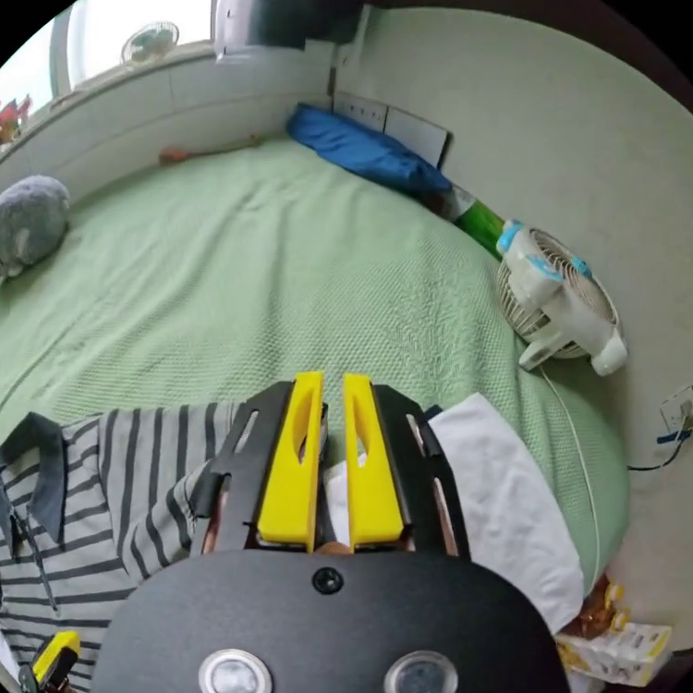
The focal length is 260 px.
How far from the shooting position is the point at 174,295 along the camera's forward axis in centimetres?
38.0

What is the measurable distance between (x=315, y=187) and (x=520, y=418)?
0.680 meters

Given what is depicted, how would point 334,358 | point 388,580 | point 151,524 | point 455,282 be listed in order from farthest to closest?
point 455,282, point 334,358, point 151,524, point 388,580

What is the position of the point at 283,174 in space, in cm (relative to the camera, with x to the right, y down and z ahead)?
(-17.6, -50.5, 65.8)

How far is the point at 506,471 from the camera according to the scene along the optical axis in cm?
23.3

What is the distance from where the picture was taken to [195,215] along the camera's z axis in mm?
522

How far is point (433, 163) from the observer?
686mm

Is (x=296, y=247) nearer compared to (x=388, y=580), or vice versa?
(x=388, y=580)

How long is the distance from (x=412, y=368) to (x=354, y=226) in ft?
1.109

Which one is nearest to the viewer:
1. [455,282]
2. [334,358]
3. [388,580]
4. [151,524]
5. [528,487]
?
[388,580]

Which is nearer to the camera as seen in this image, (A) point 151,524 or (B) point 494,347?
(A) point 151,524

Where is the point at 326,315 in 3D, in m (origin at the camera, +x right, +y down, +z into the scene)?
(-0.029, -0.047, 0.384)

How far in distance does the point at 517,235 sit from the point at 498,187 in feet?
1.219

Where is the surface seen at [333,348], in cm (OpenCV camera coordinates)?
(-1.8, 0.2, 35.6)

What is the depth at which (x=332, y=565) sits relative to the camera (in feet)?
0.134

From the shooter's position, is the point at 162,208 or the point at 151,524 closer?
the point at 151,524

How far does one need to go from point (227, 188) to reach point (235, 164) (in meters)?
0.209

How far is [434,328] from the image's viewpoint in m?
0.387

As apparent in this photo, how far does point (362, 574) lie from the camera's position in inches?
1.55

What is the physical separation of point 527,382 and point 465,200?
0.578m

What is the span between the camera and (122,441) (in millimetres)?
239

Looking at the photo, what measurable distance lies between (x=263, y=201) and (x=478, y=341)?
1.811ft

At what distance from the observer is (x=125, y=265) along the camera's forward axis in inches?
16.80
